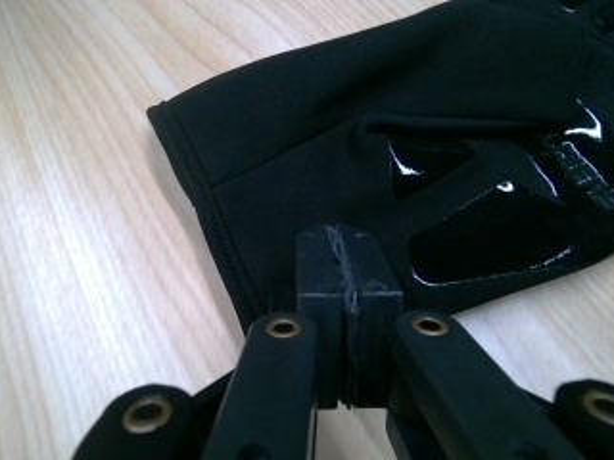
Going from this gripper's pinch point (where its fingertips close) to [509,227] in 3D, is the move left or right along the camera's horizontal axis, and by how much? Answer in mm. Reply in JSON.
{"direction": "right", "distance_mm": 42}

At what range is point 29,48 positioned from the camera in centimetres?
15.3

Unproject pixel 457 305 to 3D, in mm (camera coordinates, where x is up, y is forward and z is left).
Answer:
(-17, 95, -34)

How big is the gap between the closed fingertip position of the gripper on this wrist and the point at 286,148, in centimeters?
3.1

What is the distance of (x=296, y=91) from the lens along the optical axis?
11.8cm

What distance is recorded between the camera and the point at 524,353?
11.0cm

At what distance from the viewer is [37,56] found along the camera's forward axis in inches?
5.97

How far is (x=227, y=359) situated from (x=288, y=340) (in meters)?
0.05

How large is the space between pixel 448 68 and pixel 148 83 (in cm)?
10.1

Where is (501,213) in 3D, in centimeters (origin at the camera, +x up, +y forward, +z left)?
(0.4, 10.1, -4.7)

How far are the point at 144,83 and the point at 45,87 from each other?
36mm

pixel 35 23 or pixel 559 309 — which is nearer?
pixel 559 309

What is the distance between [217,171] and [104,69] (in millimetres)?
77

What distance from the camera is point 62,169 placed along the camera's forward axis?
131 millimetres

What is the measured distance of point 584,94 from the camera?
5.03 inches

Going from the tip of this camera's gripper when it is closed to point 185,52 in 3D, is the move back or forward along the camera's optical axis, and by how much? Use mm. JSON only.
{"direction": "forward", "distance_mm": 41}

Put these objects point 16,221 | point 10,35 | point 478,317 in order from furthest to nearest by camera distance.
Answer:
point 10,35
point 16,221
point 478,317

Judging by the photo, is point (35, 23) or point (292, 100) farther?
point (35, 23)

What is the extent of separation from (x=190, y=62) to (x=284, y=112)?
0.06m

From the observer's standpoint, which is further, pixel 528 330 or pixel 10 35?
pixel 10 35

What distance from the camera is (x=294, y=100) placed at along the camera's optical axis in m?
0.12

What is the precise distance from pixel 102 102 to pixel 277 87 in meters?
0.07

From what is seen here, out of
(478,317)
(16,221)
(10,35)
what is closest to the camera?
(478,317)

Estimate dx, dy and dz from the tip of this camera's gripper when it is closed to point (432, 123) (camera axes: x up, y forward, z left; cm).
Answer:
(3.6, 0.4, -2.9)

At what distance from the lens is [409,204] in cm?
10.4

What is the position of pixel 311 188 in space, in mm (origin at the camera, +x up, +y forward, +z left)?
(11, 108, -1)

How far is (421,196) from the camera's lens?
0.10 metres
